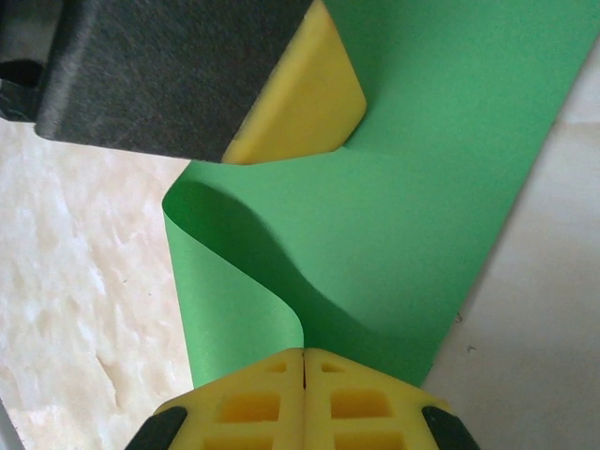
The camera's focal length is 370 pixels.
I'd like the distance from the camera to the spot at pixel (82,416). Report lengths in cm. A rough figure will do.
That's 17 centimeters.
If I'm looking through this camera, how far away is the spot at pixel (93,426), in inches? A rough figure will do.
6 inches.
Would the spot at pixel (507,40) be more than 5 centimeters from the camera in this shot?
yes
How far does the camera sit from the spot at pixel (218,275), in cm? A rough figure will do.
Close to 12 centimeters.
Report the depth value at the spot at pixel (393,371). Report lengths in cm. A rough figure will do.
Looks like 9 centimeters.
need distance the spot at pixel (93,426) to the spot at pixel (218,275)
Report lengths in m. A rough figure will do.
It's about 0.11 meters.
